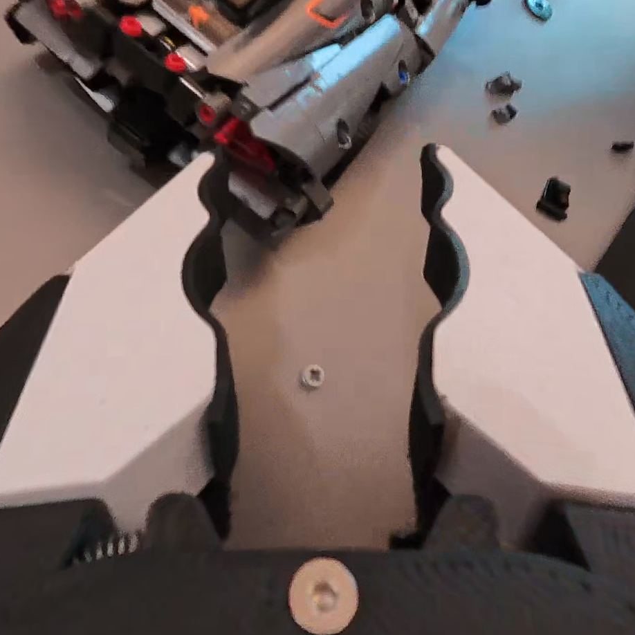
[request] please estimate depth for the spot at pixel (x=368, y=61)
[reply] 7.1 in
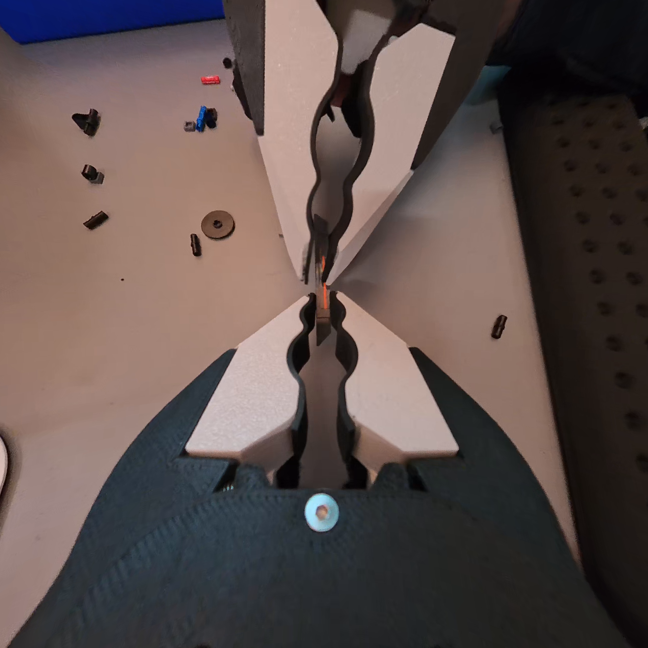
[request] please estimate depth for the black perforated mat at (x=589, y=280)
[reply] 6.8 in
